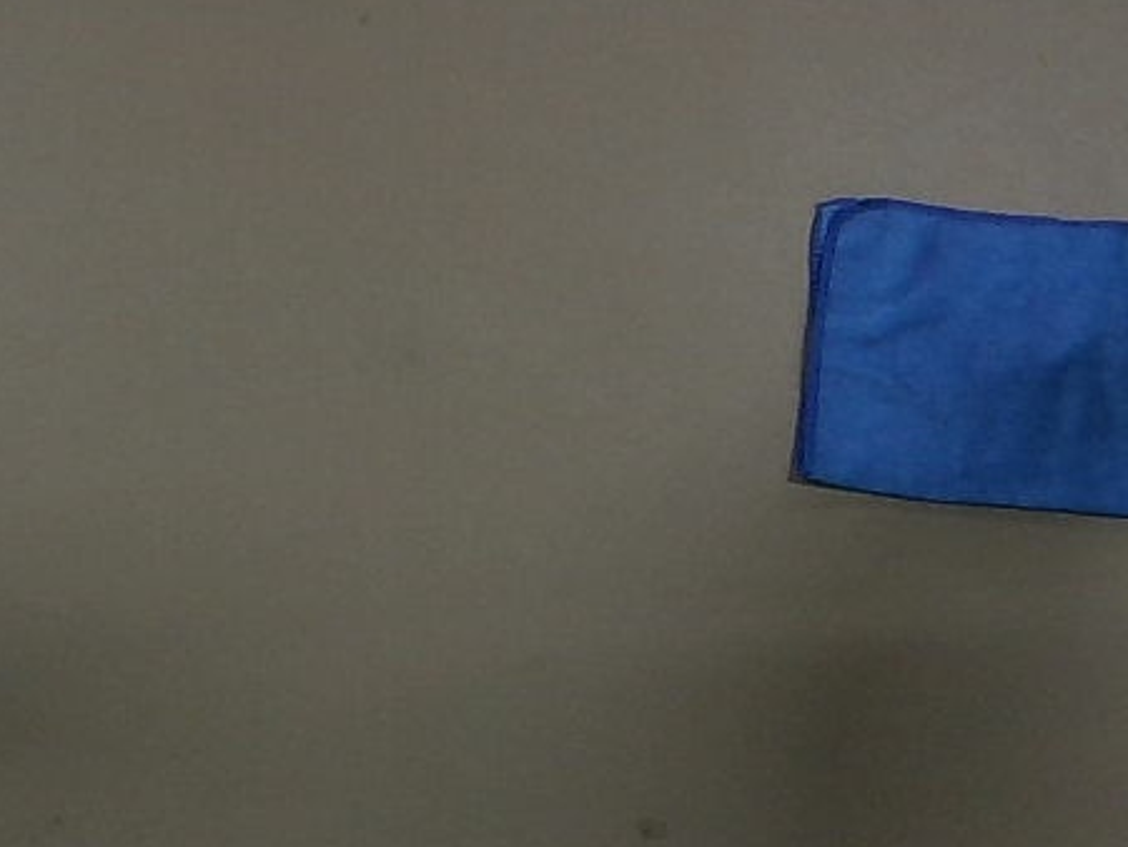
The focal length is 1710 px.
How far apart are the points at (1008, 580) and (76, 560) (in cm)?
46.2
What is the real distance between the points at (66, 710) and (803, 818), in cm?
36.7
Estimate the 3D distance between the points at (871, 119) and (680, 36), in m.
0.105
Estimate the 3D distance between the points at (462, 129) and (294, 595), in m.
0.251
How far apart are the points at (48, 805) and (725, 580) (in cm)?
35.2
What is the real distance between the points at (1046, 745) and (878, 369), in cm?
20.3
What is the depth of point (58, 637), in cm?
84.4
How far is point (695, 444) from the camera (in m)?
0.851
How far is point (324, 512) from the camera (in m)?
0.846
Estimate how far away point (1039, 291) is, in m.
0.852
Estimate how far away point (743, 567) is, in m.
0.844
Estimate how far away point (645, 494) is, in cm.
85.0
